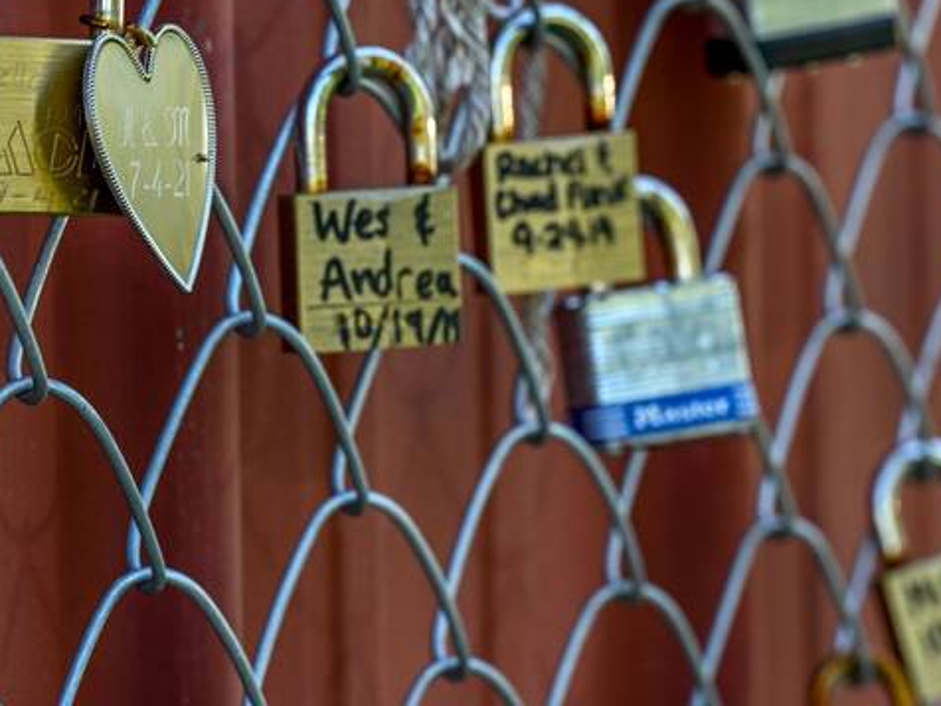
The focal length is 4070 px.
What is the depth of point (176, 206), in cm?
68.7
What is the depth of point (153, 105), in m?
0.682
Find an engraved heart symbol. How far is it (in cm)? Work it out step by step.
Pixel: (155, 139)
Opposite edges: (123, 36), (186, 291)
Span in the image = sqrt((186 - 123)^2 + (291 - 36)^2) = 263 px
Real span ≈ 4.4 cm
Depth = focal length * real span / span in the image = 4070 * 4.4 / 263 = 68.1 cm
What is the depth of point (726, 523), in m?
0.860
